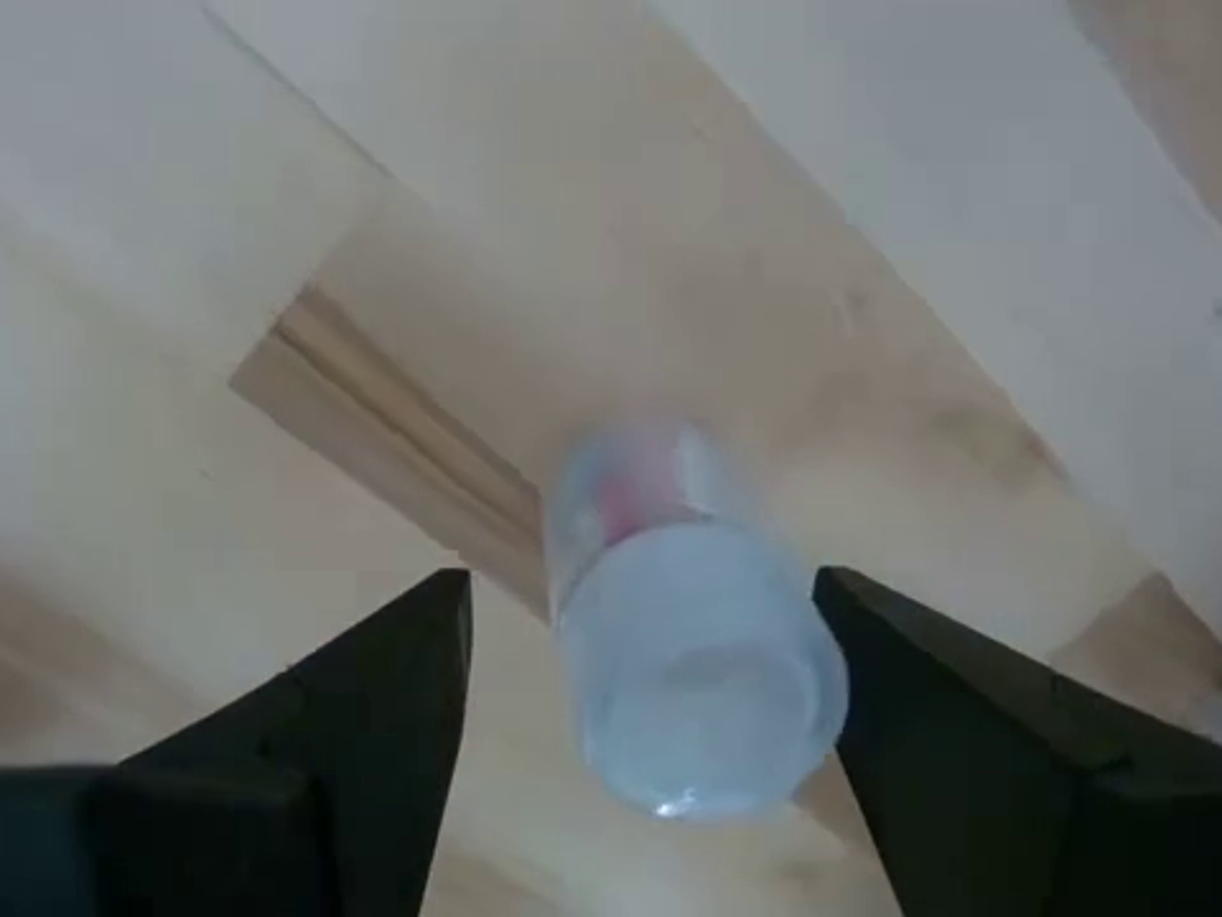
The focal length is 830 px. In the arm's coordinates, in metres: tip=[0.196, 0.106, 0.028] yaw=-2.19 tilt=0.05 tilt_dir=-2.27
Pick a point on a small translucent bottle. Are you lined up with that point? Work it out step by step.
Small translucent bottle: at (688, 648)
Going straight down, the gripper lands at: (646, 601)
Offset right in the picture ≈ 0.000 m
Offset up in the picture ≈ 0.011 m, after correcting for the viewing angle (in raw pixels, the point is below the landing spot)
Picture right, in the arm's axes = (cos(yaw), sin(yaw)) = (cos(-2.19), sin(-2.19)) = (-0.580, -0.814)
Picture up, in the arm's axes = (-sin(yaw), cos(yaw)) = (0.814, -0.580)
Move = offset right × picture right + offset up × picture up = 0.000 × (-0.580, -0.814) + 0.011 × (0.814, -0.580) = (0.009, -0.006) m
Target = tip + move = (0.196, 0.106) + (0.009, -0.006) = (0.205, 0.100) m
Distance to move = √(0.009² + (-0.006)²) = 0.011 m
Lined up (within 0.02 m)? 0.011 < 0.02, so yes
